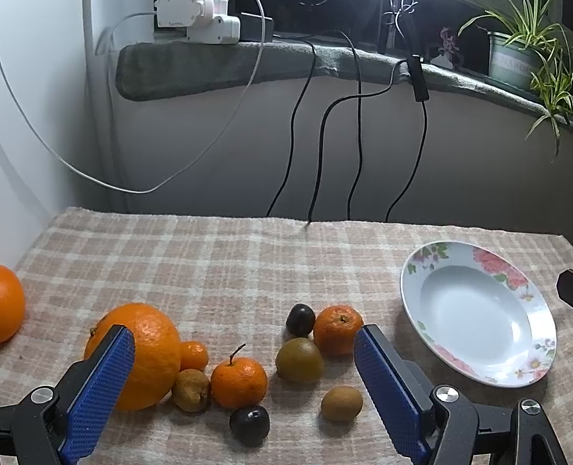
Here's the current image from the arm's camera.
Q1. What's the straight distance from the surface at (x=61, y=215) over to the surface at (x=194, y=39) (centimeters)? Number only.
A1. 31.2

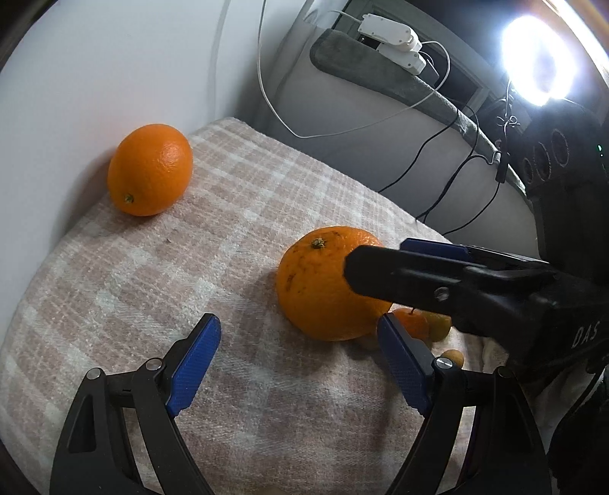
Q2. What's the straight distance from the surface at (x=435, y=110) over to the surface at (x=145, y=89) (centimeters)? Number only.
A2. 43.7

